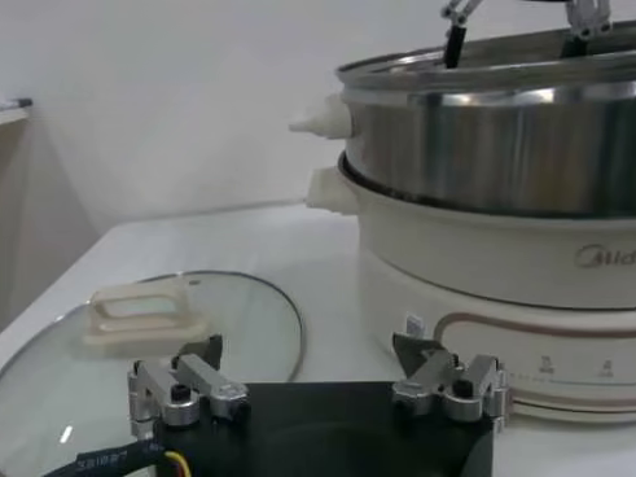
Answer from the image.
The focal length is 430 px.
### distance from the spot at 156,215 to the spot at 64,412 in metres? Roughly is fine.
~0.43 m.

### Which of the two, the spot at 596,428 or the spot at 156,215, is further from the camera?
The spot at 156,215.

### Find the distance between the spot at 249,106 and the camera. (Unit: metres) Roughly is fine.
~0.65 m.

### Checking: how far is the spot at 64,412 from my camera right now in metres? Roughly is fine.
~0.33 m.

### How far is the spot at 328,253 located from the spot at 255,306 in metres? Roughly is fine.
~0.13 m.

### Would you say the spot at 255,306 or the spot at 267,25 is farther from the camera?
The spot at 267,25.

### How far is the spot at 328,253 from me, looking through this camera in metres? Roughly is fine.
~0.54 m.

